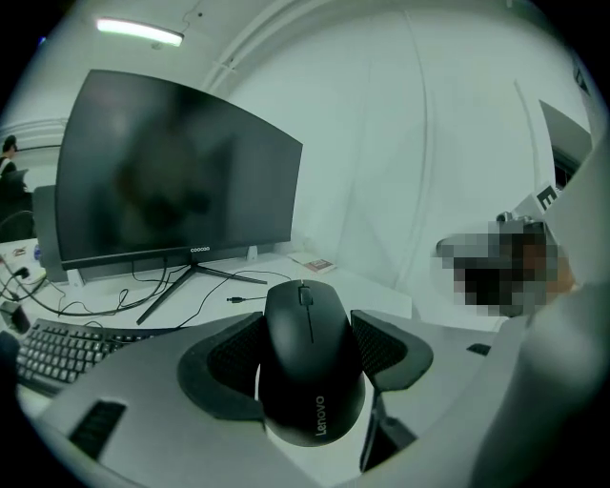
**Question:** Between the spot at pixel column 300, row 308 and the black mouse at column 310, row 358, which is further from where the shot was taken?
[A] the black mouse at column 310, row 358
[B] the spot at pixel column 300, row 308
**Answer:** [B] the spot at pixel column 300, row 308

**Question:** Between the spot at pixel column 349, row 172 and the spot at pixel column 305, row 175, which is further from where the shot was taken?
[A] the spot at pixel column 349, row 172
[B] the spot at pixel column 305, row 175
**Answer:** [B] the spot at pixel column 305, row 175

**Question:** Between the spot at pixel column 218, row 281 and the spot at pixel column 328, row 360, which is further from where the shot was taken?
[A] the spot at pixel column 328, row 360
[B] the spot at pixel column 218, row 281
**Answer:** [B] the spot at pixel column 218, row 281

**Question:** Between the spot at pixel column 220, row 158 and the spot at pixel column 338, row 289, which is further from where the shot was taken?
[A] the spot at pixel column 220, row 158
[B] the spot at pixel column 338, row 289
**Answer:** [B] the spot at pixel column 338, row 289

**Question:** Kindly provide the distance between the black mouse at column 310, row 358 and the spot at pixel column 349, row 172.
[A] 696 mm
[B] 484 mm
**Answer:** [A] 696 mm

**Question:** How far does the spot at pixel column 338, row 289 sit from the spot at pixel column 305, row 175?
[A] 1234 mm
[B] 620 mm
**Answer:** [B] 620 mm

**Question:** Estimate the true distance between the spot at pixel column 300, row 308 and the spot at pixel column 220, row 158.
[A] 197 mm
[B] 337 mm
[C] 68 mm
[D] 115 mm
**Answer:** [B] 337 mm

